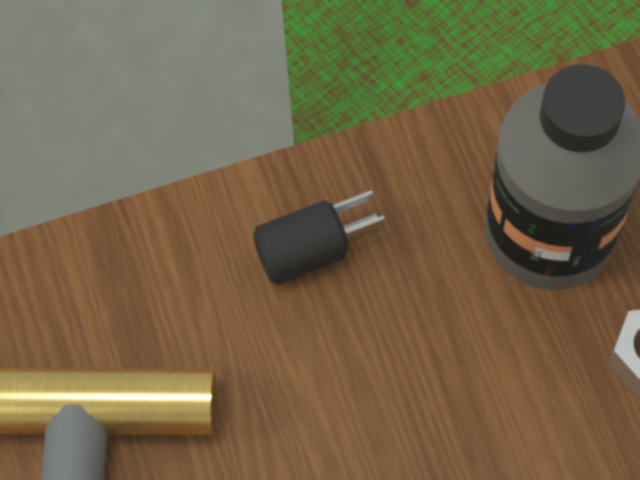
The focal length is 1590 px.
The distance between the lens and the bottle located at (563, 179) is 596 mm.
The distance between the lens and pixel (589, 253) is 645 mm.
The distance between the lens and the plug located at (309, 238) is 658 mm.
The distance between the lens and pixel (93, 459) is 628 mm.
